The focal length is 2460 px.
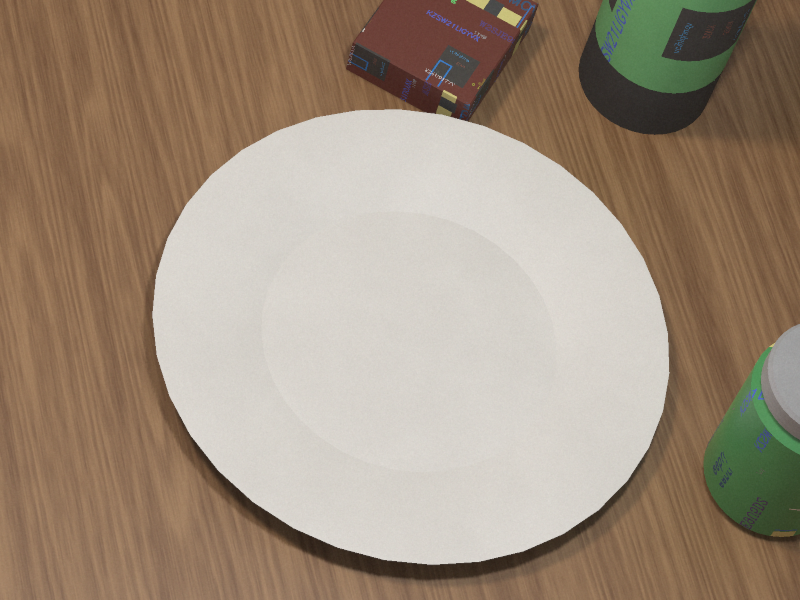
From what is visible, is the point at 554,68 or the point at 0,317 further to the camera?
the point at 554,68

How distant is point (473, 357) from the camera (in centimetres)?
127.2

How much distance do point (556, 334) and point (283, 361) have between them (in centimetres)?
14.6

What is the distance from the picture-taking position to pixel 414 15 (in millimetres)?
1352

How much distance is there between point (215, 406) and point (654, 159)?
0.302m

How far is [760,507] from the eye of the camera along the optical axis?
1226 mm

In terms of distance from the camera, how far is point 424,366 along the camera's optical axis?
4.148ft

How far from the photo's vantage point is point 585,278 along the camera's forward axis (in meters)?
1.301

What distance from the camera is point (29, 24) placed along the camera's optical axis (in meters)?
1.336

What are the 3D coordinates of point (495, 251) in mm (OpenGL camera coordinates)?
(51, 26, -1308)

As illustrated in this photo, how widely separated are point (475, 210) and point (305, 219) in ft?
0.304

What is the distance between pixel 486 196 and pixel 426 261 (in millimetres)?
52

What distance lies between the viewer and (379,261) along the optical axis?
4.240ft

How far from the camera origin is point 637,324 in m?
1.287

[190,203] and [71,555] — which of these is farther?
[190,203]

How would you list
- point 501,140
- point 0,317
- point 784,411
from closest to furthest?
point 784,411 → point 0,317 → point 501,140

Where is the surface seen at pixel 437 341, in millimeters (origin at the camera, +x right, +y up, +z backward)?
(19, -21, -1273)

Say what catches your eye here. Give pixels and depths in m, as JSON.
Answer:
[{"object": "box", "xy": [440, 50], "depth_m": 1.343}]
